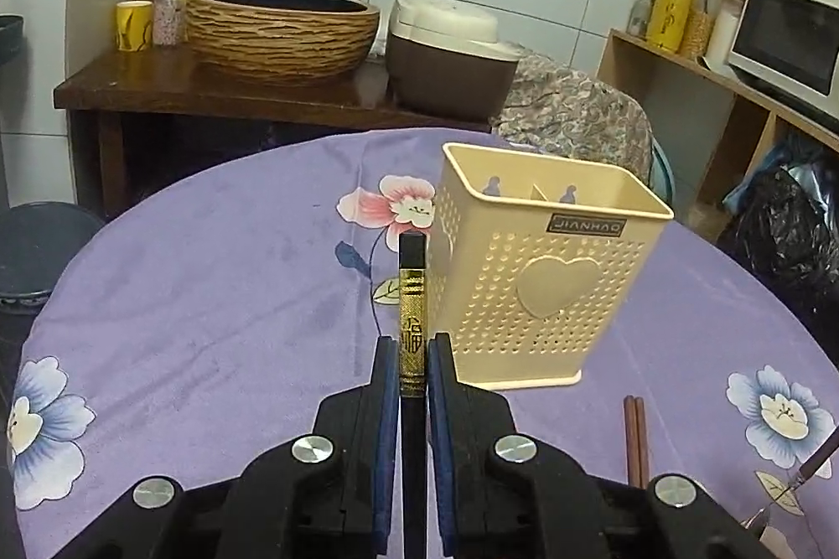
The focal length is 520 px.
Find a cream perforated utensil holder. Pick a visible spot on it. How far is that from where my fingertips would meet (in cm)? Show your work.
Where the fingertips would meet: pixel (413, 354), depth ≈ 13.1 cm
Cream perforated utensil holder: pixel (536, 245), depth ≈ 28.5 cm
Forward = object depth − fingertip depth = 28.5 − 13.1 = 15.4 cm
Right of the fingertips ≈ 6.9 cm
Down from the fingertips ≈ -2.1 cm
Total distance = √(forward² + right² + down²) = √(15.4² + 6.9² + (-2.1)²) = 17.0 cm
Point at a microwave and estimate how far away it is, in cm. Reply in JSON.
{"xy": [824, 52], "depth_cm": 74.5}
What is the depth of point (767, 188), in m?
0.778
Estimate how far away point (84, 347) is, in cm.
29.4
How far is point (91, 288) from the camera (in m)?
0.343
